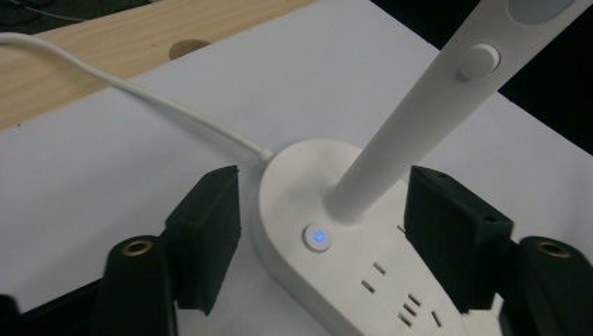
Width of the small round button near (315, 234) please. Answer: about 0.6 in
